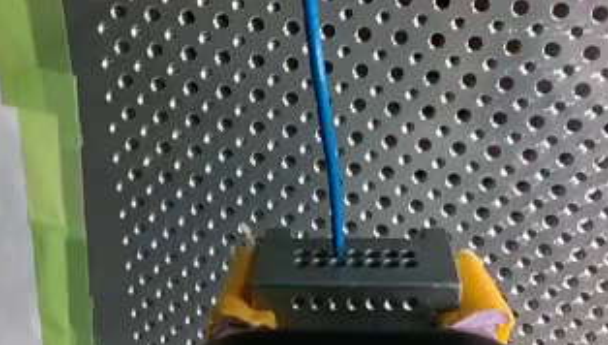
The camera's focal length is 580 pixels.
Operator: what's the real distance point (556,231) to the black connector seen at (357,272)
I need it in mm.
Robot: 266
Operator: Is the black connector seen at (357,272) in front of point (70,192), as seen from the camera?
Robot: yes
Operator: what is distance of point (413,95) to the camera
I need it in mm.
Robot: 330
